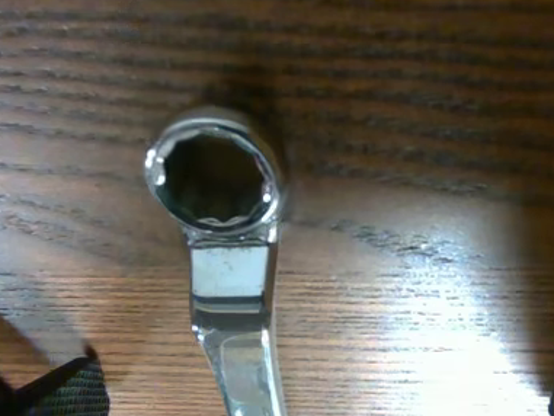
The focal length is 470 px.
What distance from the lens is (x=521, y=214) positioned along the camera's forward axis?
0.072 metres

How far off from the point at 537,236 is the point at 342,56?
0.144 ft

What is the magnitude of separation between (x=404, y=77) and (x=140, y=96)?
0.037 metres

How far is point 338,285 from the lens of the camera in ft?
0.275

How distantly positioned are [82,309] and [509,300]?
8.0cm

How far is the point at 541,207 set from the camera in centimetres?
7.1

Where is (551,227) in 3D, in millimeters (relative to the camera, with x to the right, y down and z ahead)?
(45, 3, 73)

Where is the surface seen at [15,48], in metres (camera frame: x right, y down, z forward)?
(-0.035, -0.021, 0.067)

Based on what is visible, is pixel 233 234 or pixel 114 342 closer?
pixel 233 234

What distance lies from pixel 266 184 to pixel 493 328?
0.175 feet

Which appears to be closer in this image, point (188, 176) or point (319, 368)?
point (188, 176)

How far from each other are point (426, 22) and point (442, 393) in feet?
0.247

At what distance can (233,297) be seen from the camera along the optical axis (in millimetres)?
74

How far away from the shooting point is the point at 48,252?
0.284 ft

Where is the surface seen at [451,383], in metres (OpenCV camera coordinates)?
(0.036, 0.037, 0.095)

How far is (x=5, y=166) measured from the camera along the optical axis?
78 mm

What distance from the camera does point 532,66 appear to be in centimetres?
6.0

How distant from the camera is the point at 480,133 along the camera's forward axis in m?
0.066

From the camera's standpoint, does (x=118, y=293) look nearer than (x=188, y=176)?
No

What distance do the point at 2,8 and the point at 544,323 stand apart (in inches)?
3.94

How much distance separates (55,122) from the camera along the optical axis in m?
0.073
